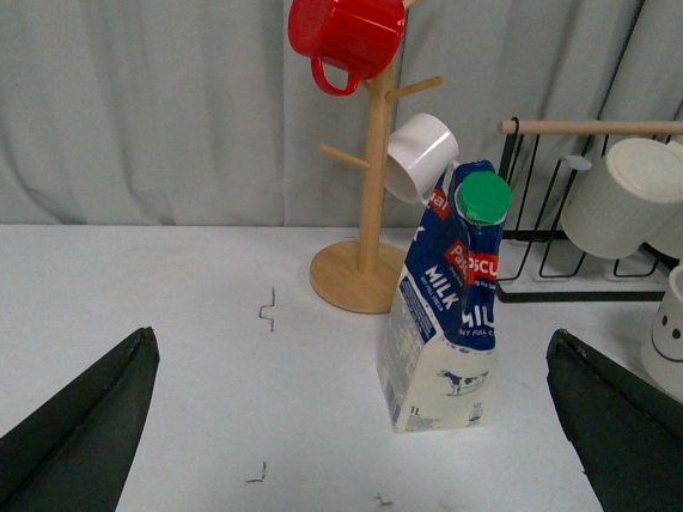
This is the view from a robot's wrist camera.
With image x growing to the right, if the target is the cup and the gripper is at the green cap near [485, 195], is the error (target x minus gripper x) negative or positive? negative
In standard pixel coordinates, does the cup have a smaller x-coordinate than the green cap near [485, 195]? yes
